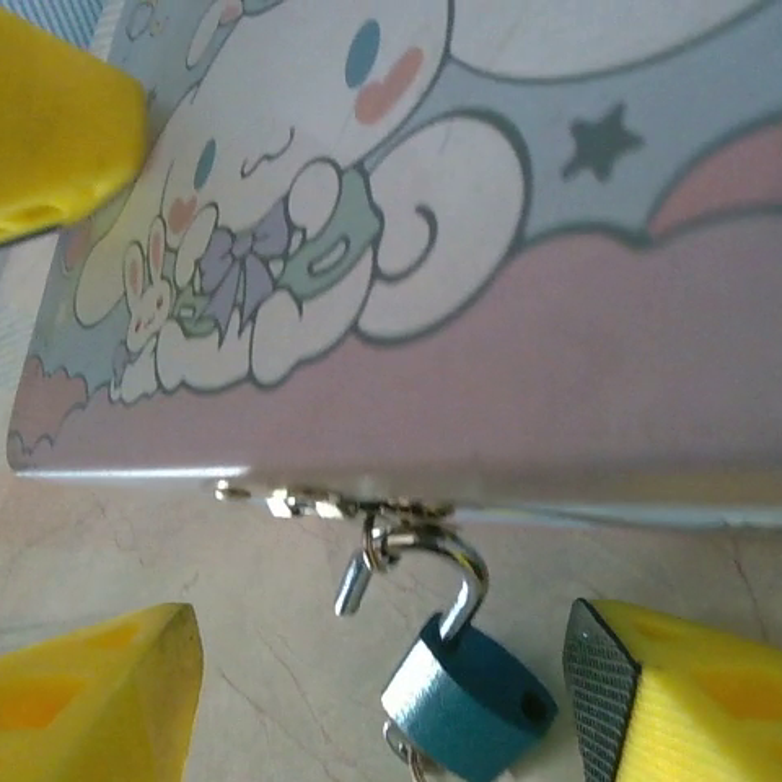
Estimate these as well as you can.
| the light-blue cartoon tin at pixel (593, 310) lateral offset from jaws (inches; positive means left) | -0.5 |
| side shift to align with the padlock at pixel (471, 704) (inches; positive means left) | -0.5 |
